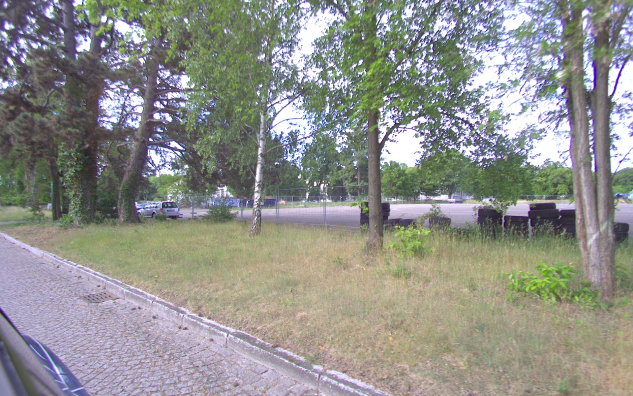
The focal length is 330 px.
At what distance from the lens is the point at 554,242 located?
24.8 feet

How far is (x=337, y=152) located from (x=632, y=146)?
23.1 ft

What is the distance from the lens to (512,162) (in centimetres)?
877

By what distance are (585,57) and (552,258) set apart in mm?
5101

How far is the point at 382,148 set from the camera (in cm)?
688

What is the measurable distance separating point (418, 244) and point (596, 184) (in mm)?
2657

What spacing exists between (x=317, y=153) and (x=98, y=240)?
23.7ft

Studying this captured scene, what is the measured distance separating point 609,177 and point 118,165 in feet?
80.8

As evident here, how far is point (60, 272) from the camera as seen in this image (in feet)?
25.1

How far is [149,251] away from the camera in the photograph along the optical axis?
306 inches

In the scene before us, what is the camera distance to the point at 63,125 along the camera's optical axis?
39.3ft

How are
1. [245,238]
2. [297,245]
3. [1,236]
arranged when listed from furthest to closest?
[1,236] → [245,238] → [297,245]

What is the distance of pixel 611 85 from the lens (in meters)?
3.75

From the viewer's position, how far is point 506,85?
8.48 feet

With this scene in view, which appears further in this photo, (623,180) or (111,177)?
(111,177)

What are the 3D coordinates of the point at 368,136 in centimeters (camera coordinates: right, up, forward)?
(129, 134, 753)

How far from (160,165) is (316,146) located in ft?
52.8

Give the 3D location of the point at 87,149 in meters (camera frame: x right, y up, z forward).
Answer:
(-10.18, 2.09, 14.92)

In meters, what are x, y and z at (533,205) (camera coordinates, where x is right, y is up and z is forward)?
(5.37, -0.19, 7.96)

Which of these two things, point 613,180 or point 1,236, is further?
point 1,236

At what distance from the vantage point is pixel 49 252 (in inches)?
389

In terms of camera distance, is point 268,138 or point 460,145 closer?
point 460,145

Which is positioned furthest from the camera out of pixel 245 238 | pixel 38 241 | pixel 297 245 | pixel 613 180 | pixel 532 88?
pixel 38 241
